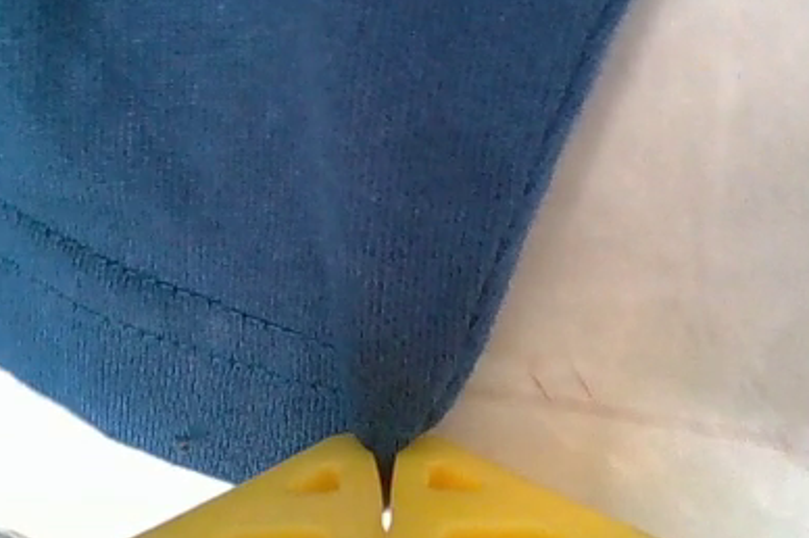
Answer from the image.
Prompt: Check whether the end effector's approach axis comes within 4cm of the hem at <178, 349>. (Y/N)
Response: Y

